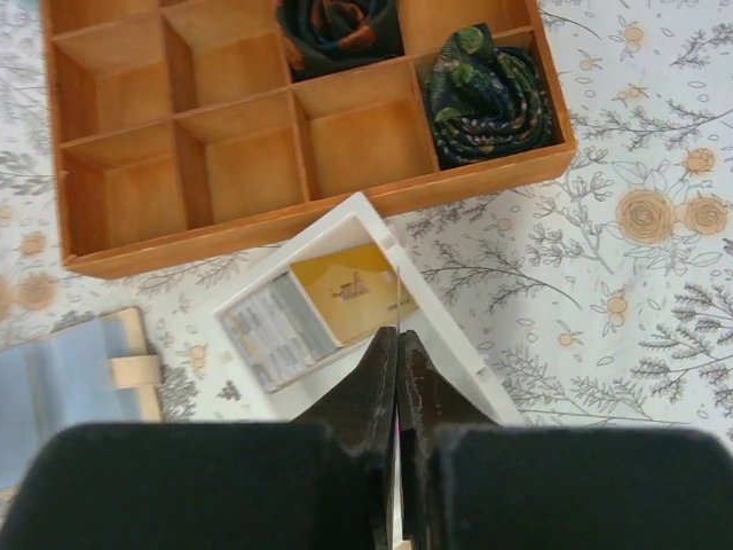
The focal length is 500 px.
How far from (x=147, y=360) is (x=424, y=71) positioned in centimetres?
27.7

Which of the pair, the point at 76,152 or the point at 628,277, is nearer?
the point at 628,277

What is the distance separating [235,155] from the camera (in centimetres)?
38.5

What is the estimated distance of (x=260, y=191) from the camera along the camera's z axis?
37.7 centimetres

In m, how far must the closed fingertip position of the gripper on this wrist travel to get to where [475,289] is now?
0.205

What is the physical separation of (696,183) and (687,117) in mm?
50

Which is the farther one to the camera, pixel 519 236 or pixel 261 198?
pixel 261 198

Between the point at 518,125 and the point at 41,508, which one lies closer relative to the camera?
the point at 41,508

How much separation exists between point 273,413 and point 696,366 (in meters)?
0.272

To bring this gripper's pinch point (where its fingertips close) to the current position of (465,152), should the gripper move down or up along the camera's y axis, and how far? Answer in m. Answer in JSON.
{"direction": "up", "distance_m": 0.097}

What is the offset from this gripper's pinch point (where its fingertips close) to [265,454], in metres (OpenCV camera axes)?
(-0.016, -0.008, -0.116)

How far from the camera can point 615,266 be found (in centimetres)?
32.9

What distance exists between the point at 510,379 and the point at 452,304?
2.53 inches

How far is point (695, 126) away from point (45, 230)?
0.496 meters

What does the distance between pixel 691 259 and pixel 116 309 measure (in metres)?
0.415

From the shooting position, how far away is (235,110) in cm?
34.9

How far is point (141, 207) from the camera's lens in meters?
0.390

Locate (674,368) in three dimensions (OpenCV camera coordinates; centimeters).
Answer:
(20.4, 6.2, 31.2)

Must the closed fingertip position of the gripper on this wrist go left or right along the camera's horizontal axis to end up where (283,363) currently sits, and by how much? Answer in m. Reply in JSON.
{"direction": "left", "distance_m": 0.056}

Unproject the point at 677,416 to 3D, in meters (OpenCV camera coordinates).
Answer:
(0.204, 0.093, 0.308)

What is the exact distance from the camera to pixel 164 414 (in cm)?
36.4

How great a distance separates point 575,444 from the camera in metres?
0.032

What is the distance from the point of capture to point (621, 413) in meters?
0.314

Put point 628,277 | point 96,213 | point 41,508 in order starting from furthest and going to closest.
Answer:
point 96,213 > point 628,277 > point 41,508

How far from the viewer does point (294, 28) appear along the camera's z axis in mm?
322

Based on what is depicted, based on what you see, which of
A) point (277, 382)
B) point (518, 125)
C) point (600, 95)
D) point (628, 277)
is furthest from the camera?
point (600, 95)

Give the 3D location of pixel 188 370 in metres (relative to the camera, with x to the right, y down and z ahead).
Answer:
(-0.128, 0.069, 0.367)
